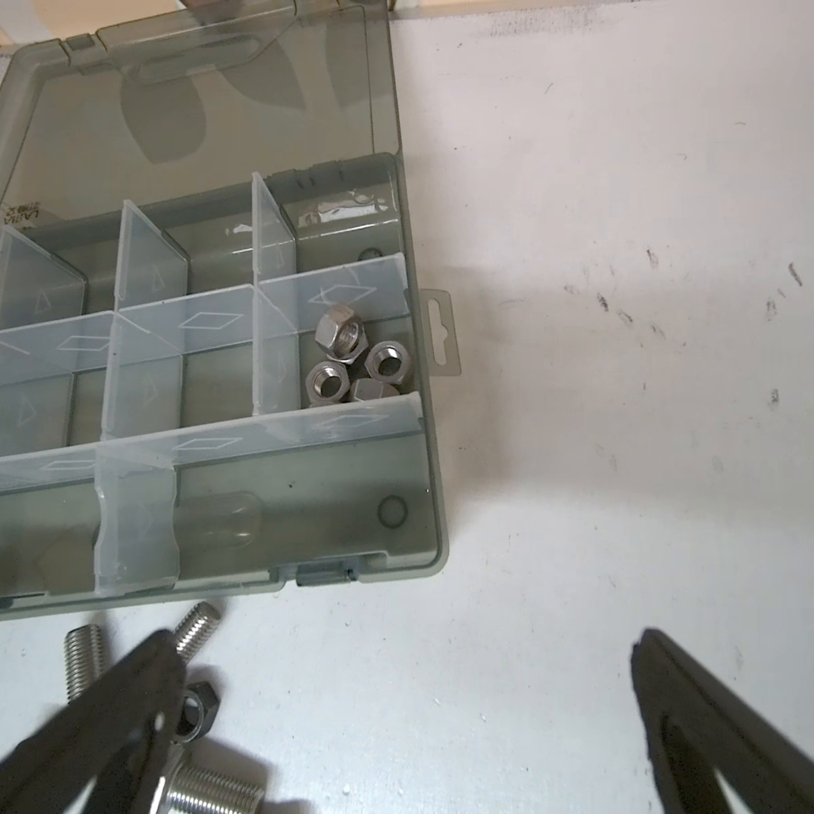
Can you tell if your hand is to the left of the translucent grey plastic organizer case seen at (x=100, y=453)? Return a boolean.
false
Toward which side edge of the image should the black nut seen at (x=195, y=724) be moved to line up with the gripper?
right
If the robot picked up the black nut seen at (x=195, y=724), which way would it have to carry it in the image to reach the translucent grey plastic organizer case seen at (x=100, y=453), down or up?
up
